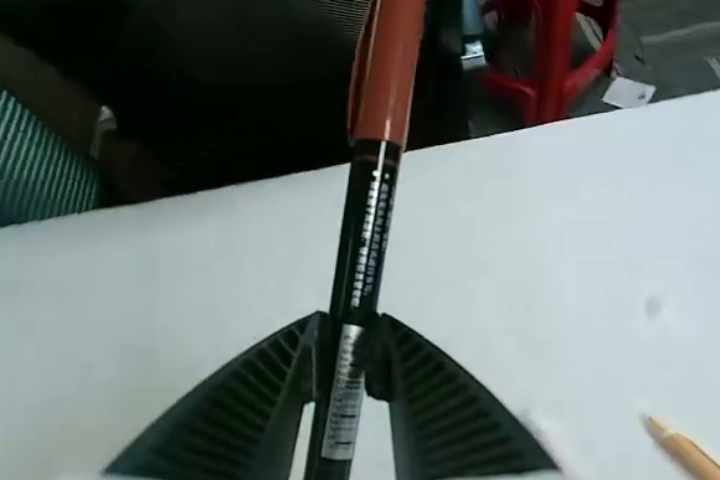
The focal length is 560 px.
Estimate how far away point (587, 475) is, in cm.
33.0
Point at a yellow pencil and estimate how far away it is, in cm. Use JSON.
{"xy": [690, 455], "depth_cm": 32.6}
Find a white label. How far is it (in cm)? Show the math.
Pixel: (348, 381)
Edge pixels: (336, 460), (358, 326)
Size in the image = √((358 - 336)² + (460 - 326)²) = 136 px
Actual size ≈ 3.4 cm
Distance from the camera = focal length · actual size / size in the image = 560 · 3.4 / 136 = 14.0 cm
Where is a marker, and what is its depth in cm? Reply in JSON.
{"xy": [384, 71], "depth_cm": 14.0}
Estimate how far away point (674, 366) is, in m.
0.347
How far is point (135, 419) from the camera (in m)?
0.382
